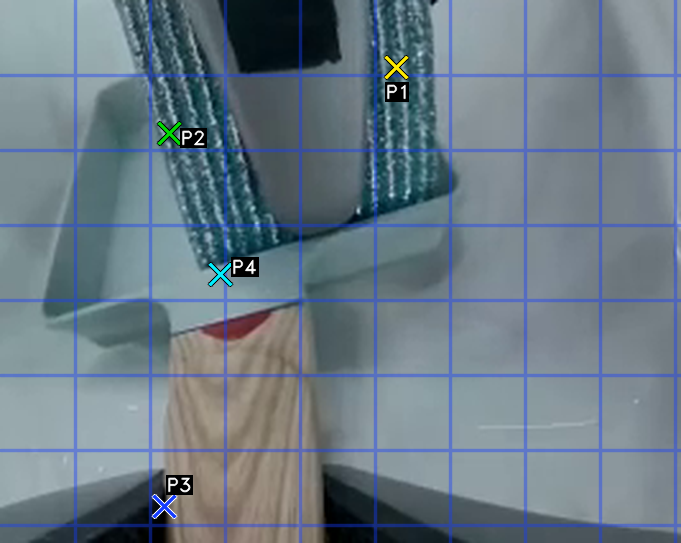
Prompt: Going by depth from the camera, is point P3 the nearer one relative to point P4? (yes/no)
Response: yes

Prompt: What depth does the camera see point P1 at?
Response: roughly 0.09 m

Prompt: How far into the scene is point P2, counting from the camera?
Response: roughly 0.09 m

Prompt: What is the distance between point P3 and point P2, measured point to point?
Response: roughly 0.10 m

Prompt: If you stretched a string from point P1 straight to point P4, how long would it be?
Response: roughly 0.08 m

